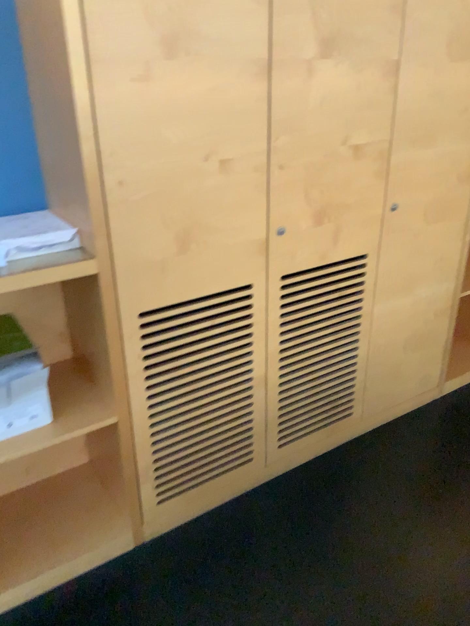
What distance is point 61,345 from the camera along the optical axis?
6.29ft

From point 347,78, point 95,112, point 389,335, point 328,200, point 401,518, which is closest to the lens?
point 95,112

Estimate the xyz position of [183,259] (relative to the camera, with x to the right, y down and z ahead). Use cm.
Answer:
(-15, -14, 157)

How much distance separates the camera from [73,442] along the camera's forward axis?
6.98 ft

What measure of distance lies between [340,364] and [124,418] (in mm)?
928

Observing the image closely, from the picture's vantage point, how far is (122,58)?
1271 millimetres

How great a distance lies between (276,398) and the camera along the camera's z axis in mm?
2016

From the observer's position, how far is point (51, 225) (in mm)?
1584

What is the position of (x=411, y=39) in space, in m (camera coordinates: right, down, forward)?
(0.59, -0.89, 1.74)

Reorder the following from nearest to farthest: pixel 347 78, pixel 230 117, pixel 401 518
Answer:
1. pixel 230 117
2. pixel 347 78
3. pixel 401 518

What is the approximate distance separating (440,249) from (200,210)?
120 cm

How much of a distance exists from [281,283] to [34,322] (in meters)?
0.89

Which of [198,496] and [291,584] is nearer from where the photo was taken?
[291,584]

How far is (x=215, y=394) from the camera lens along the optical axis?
6.03 feet

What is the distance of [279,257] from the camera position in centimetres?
177

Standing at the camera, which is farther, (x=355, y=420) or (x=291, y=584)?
(x=355, y=420)

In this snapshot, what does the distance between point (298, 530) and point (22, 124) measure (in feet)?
5.43

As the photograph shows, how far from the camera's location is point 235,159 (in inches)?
60.9

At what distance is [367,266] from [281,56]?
0.86 metres

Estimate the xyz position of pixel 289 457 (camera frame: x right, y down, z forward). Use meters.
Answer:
(0.23, 0.63, 2.17)

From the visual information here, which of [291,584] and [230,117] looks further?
[291,584]

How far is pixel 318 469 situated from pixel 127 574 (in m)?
0.86

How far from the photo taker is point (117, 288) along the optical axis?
149cm
